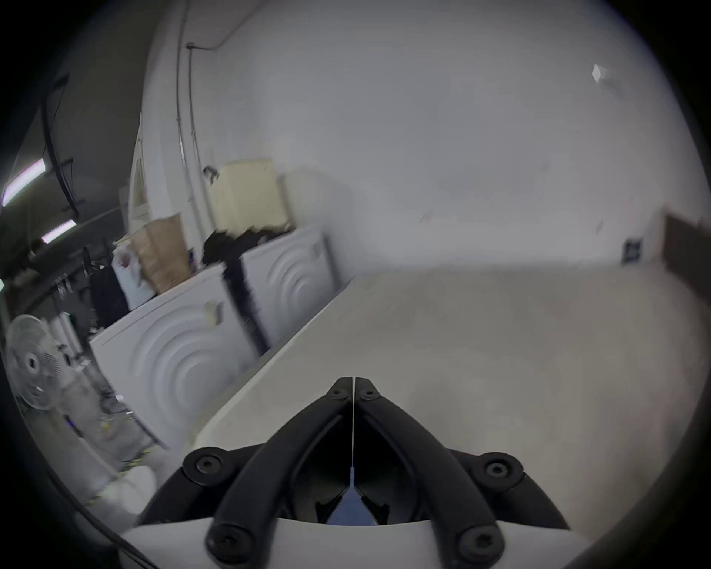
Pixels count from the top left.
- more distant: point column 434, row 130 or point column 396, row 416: point column 434, row 130
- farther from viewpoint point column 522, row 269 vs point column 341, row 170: point column 341, row 170
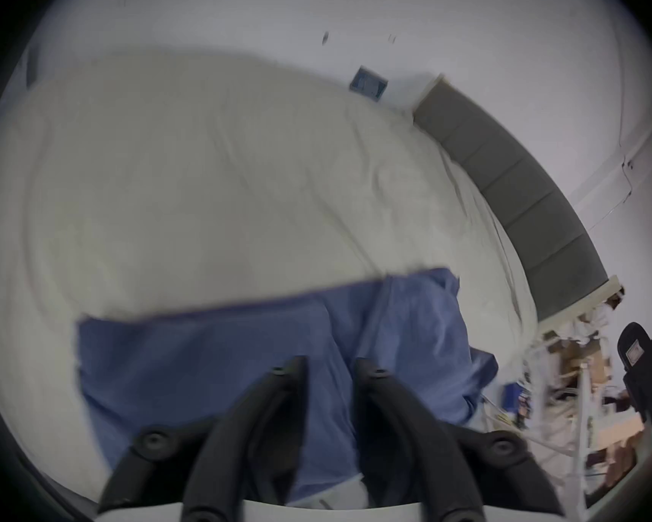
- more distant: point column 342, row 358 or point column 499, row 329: point column 499, row 329
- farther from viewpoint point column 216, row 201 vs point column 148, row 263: point column 216, row 201
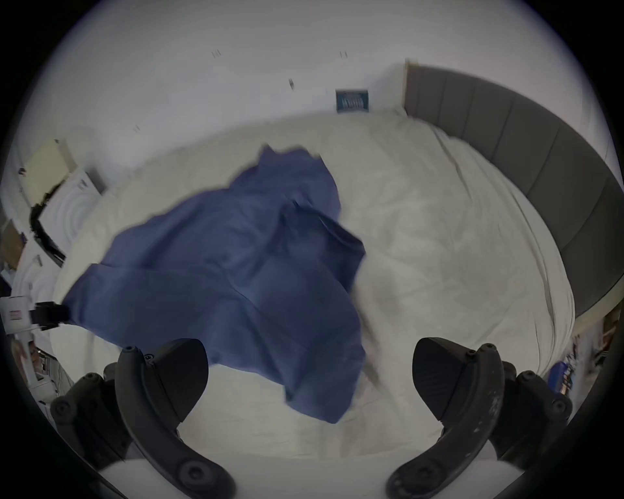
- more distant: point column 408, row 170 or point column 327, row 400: point column 408, row 170
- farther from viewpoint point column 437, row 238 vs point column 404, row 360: point column 437, row 238
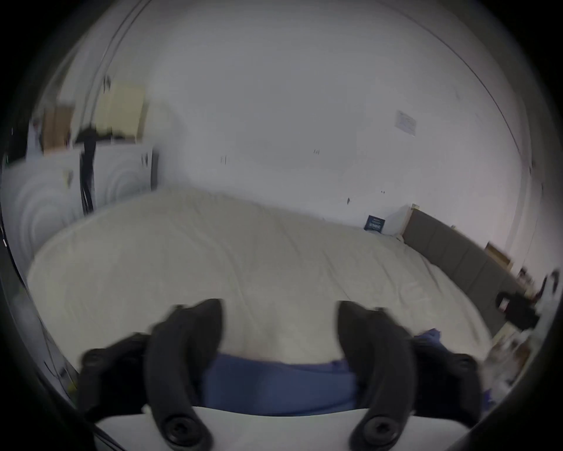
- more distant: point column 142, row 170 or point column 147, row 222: point column 142, row 170
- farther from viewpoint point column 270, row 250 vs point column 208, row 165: point column 208, row 165
